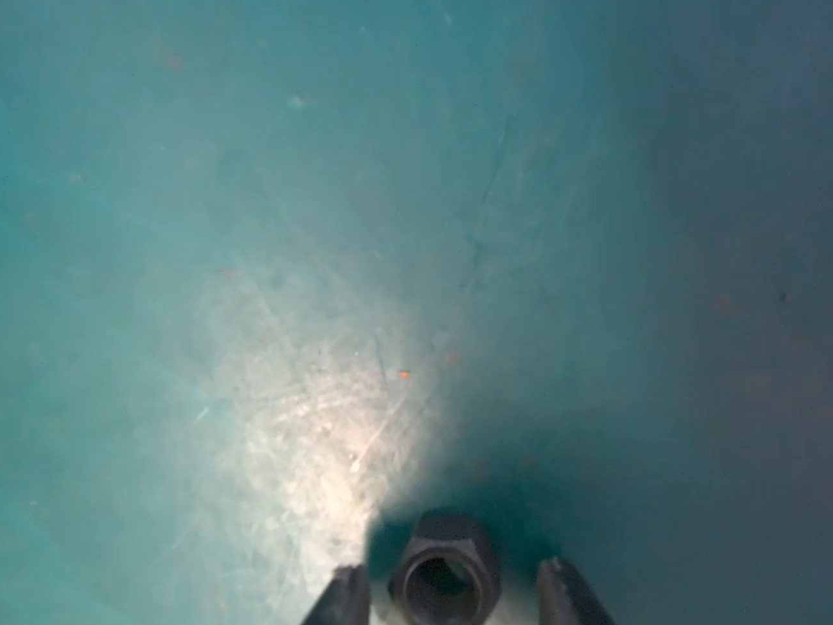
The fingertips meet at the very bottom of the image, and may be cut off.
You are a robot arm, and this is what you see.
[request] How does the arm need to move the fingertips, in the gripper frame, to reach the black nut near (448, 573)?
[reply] left by 0.3 centimeters, up by 0.7 centimeters and forward by 0.4 centimeters
